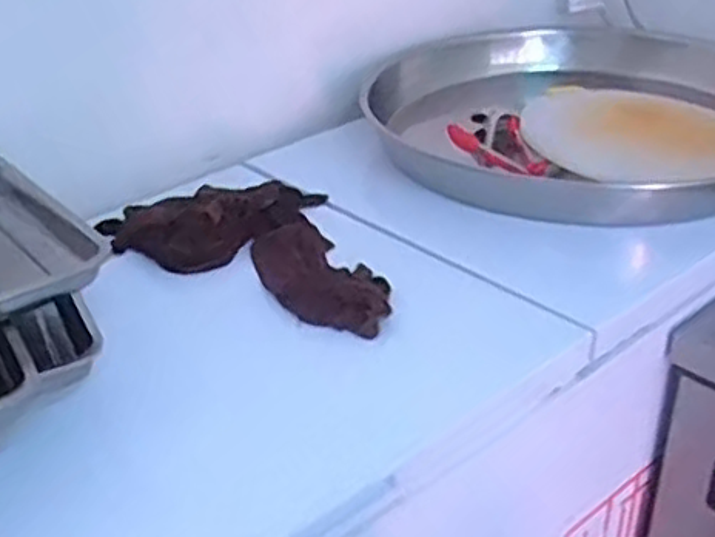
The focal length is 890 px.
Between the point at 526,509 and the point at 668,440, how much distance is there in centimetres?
22.4

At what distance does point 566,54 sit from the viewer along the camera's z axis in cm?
168.5

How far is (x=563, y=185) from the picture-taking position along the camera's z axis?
4.043 ft

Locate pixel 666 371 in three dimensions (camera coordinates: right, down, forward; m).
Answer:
(0.404, 0.134, 1.187)

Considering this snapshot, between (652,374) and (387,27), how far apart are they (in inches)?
46.15

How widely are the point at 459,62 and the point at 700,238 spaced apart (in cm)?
58.4

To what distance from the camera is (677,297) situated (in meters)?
1.36

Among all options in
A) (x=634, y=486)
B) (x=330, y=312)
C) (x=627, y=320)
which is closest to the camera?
(x=330, y=312)

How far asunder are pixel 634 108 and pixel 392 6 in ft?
2.36

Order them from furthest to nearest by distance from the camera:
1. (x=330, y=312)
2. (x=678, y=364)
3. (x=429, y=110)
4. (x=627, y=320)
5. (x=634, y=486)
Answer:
(x=429, y=110) → (x=627, y=320) → (x=634, y=486) → (x=678, y=364) → (x=330, y=312)

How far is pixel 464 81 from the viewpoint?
166.5 centimetres

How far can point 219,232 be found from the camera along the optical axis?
1.22m

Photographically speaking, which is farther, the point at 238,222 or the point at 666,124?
the point at 666,124

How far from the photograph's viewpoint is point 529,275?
1.49 m

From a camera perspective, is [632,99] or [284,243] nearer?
[284,243]

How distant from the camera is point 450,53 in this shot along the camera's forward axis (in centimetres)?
164.3

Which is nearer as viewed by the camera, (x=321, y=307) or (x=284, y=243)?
(x=321, y=307)

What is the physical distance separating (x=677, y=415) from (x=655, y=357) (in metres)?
0.10

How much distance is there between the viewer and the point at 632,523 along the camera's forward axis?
1.33m

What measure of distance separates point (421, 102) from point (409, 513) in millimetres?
822

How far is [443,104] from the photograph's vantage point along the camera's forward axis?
5.485ft

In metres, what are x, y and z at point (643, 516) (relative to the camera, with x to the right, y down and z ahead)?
(0.418, 0.363, 1.324)

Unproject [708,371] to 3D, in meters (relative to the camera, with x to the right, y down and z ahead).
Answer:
(0.442, 0.129, 1.146)
